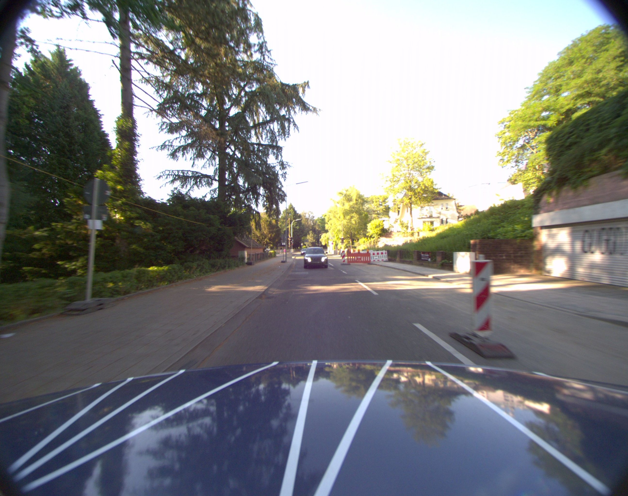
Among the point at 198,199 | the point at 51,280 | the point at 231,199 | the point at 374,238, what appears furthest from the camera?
the point at 374,238

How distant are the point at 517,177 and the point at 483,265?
136 feet

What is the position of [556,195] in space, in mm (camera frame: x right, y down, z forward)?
(9666, -2199, 8850)

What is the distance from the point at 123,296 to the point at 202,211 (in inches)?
258

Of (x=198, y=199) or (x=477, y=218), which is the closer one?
(x=198, y=199)

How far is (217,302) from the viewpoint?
258 inches

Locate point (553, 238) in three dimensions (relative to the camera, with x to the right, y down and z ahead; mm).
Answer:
(9698, -480, 8992)

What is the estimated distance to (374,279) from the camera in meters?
10.9

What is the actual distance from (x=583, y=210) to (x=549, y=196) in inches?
74.6

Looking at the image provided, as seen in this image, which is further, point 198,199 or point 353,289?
point 198,199

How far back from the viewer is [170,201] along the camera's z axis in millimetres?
11646

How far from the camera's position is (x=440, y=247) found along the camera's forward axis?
14483 mm

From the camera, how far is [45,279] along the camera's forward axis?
28.8 feet

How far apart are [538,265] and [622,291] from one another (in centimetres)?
341

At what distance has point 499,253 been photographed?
10.3 m

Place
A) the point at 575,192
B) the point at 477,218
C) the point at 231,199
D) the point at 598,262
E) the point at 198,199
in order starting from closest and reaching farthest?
1. the point at 598,262
2. the point at 575,192
3. the point at 198,199
4. the point at 231,199
5. the point at 477,218

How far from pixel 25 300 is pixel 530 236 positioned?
1656 centimetres

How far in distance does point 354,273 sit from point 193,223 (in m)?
9.25

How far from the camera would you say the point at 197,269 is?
418 inches

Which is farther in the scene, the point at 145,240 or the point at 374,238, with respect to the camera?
the point at 374,238

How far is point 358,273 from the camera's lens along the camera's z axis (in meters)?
13.7

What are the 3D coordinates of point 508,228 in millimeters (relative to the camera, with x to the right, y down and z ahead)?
(10654, -1210, 12146)

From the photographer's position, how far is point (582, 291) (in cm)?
680
